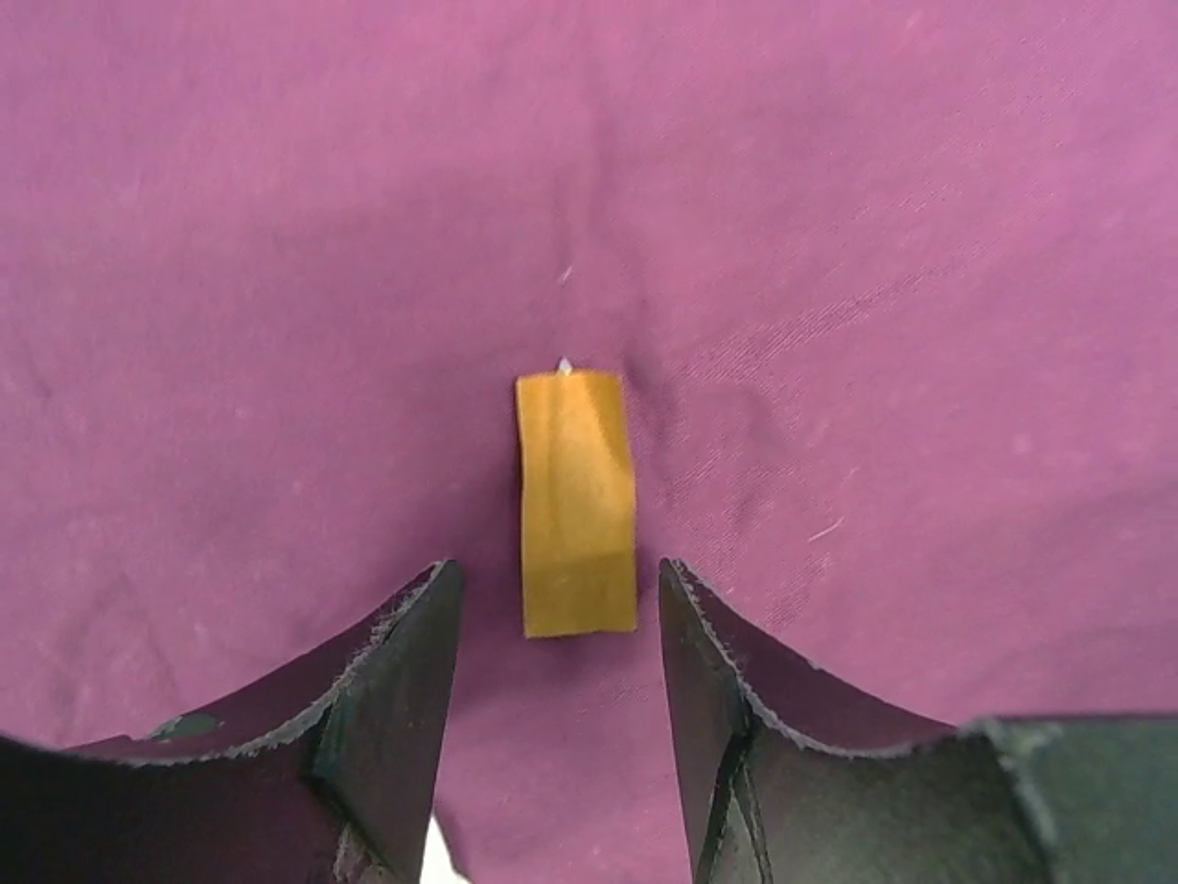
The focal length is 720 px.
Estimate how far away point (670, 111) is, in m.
0.138
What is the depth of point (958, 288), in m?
0.156
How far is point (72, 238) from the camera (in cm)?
12.6
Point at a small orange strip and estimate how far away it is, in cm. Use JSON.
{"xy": [578, 468], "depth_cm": 14.7}
